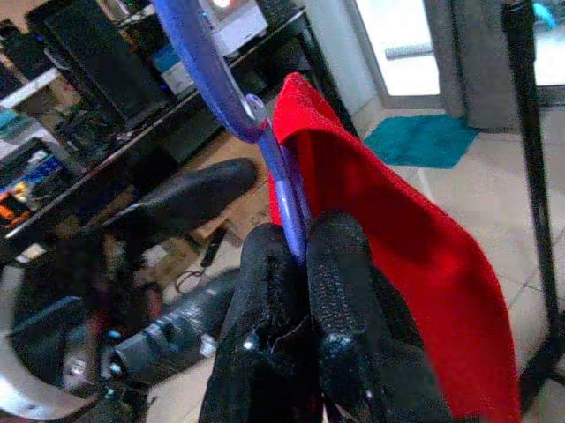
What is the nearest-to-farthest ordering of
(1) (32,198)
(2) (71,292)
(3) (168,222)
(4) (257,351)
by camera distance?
1. (4) (257,351)
2. (2) (71,292)
3. (3) (168,222)
4. (1) (32,198)

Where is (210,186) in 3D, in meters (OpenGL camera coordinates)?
(-0.035, 0.010, -0.170)

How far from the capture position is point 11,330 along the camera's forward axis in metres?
0.116

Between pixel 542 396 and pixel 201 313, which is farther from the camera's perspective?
pixel 542 396

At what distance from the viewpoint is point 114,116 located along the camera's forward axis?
104.2 centimetres

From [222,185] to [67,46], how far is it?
3.323ft

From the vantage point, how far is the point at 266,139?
79 millimetres

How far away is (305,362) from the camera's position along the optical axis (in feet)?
0.203

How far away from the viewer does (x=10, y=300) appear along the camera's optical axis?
11.9cm

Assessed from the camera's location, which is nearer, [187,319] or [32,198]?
[187,319]

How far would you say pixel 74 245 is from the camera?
14.1 cm

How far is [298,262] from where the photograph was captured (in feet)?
0.261

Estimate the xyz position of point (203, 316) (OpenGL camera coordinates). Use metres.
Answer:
(-0.029, -0.039, -0.127)

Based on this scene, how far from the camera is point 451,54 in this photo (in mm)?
1120

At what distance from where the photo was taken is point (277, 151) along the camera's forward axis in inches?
3.32

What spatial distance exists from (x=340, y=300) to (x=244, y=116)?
0.037 meters

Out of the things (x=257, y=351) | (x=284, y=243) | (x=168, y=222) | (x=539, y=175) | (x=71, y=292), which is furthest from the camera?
(x=539, y=175)

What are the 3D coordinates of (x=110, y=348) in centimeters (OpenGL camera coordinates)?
(-6.2, -5.0, -12.6)

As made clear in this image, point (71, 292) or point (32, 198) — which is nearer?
point (71, 292)

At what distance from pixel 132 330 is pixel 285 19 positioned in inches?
52.73

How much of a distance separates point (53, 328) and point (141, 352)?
0.030 meters

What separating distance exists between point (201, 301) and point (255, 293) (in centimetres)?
6.8
